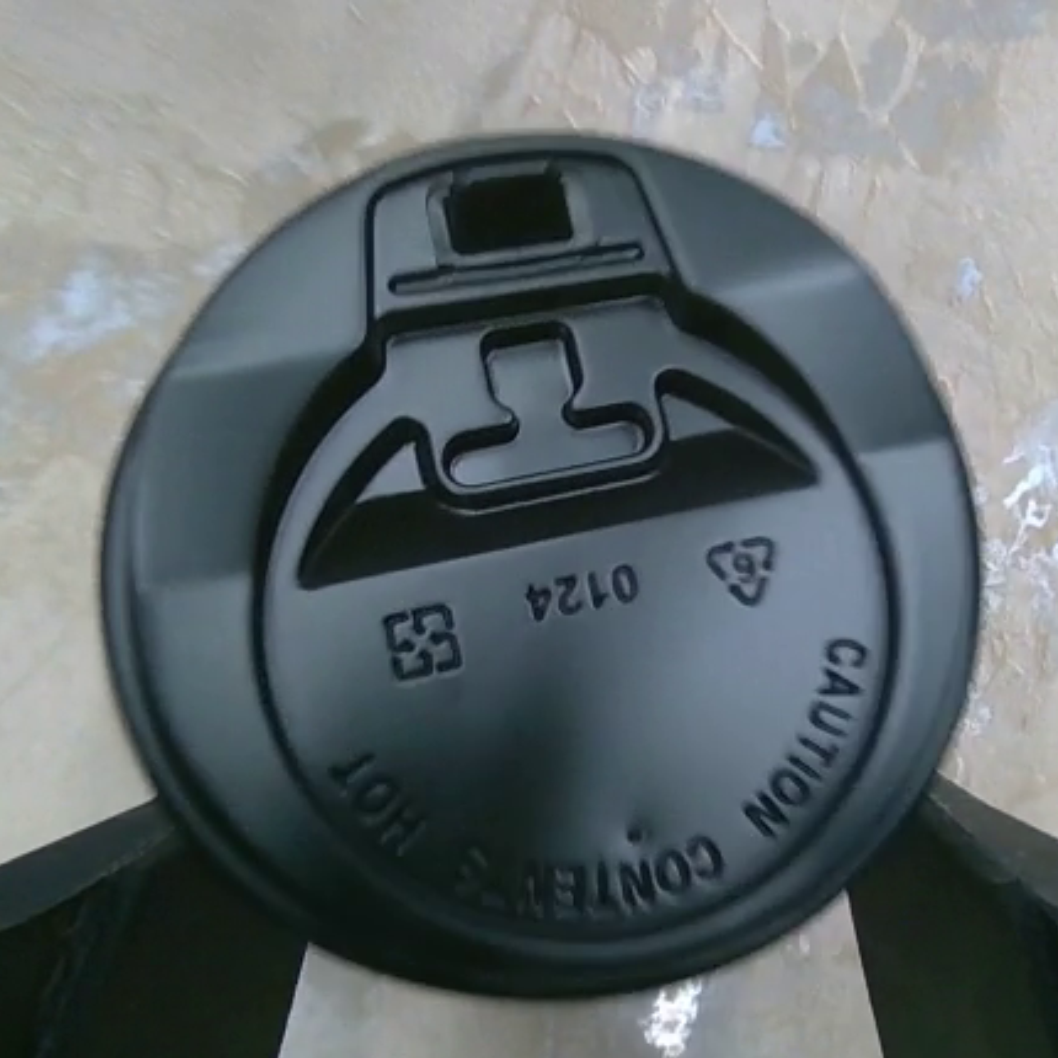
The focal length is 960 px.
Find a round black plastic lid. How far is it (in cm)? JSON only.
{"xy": [542, 540], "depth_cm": 8.6}
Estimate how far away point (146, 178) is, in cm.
19.1
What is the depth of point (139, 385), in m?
0.187
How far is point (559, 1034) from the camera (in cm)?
18.4
